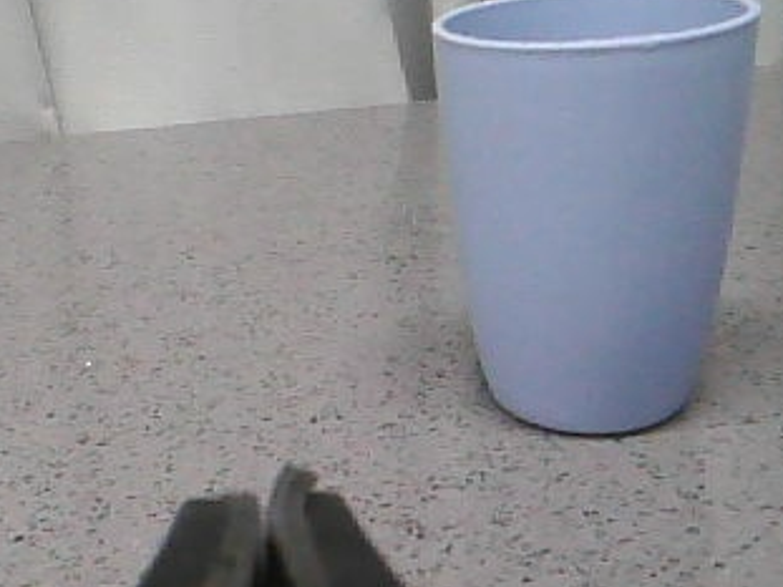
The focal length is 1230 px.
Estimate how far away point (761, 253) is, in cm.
43.2
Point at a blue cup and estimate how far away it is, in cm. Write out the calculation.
Location: (597, 200)
Edge pixels: (456, 210), (733, 210)
Size in pixels = 733 - 456 = 277 px
True size ≈ 6.6 cm
Depth = focal length * true size / size in pixels = 1230 * 6.6 / 277 = 29.3 cm
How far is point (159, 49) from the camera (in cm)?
67.3
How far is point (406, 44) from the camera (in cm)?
68.9
